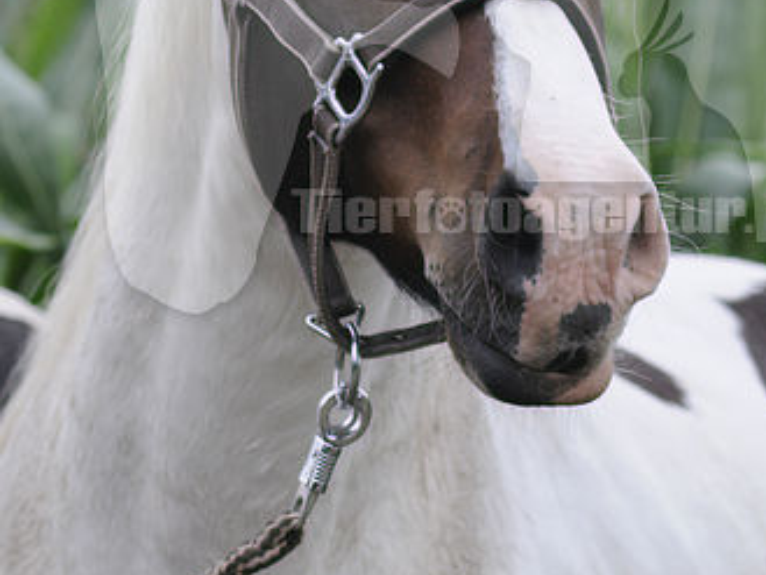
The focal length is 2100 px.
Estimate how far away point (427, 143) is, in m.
1.31
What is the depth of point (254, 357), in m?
1.43
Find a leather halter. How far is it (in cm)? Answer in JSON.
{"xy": [359, 75], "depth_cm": 133.2}
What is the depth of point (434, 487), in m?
1.47
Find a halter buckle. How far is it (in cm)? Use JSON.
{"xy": [334, 80], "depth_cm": 134.1}
